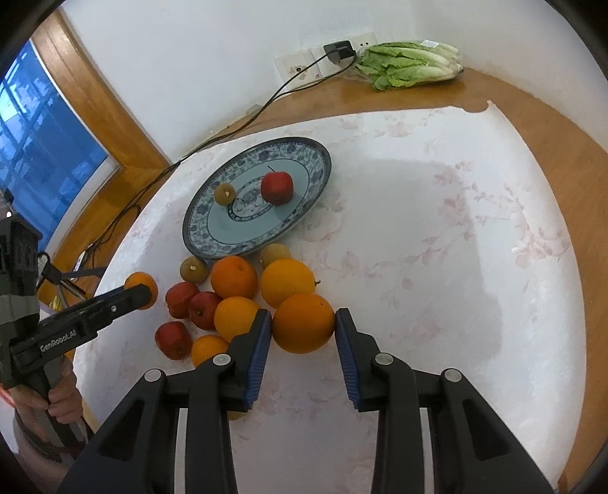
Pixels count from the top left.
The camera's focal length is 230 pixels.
The horizontal direction the red apple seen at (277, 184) must move in the image to reach the bagged lettuce is right.
For horizontal centring in the image, the small brownish-green fruit seen at (193, 269) has to move to the right.
The way the small brownish-green fruit seen at (193, 269) must go, vertically in the frame, to land at the red apple is up.
If the blue-patterned plate seen at (216, 232) were picked up and set down at the bagged lettuce, it would have traveled across the image to the right.
toward the small brownish-green fruit seen at (193, 269), the camera-relative depth direction for the bagged lettuce: closer
The answer for where the bagged lettuce is vertically in the image relative to the small brownish-green fruit seen at (193, 269) is up.
toward the red apple, the camera-relative depth direction for the bagged lettuce: closer
